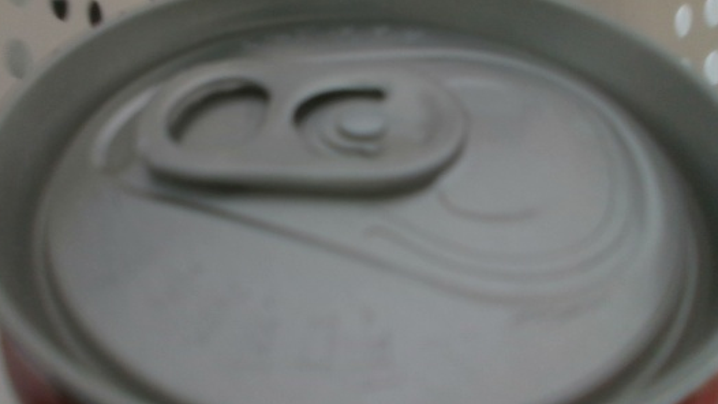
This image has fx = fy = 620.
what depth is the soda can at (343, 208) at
It's roughly 17.8 centimeters from the lens.
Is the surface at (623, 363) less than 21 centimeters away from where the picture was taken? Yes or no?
yes
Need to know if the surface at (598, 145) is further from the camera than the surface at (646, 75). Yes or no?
yes
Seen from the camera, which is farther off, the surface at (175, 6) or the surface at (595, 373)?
That would be the surface at (175, 6).
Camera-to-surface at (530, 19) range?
Looks like 17.2 centimeters.
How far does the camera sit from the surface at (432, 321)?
The surface at (432, 321) sits about 14.9 centimeters away.
